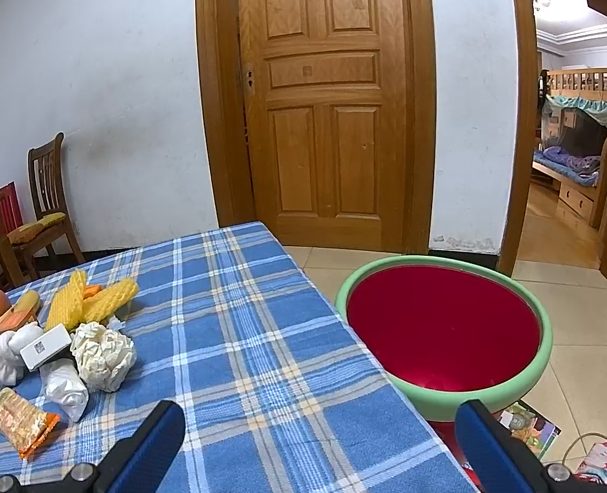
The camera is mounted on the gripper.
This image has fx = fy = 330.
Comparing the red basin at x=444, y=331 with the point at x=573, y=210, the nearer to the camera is the red basin at x=444, y=331.
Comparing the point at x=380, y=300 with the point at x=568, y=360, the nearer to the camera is the point at x=380, y=300.
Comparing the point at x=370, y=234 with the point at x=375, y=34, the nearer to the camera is the point at x=375, y=34.
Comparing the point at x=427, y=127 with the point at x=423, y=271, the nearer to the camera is the point at x=423, y=271.
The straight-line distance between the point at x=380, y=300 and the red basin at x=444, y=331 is 0.13 meters.
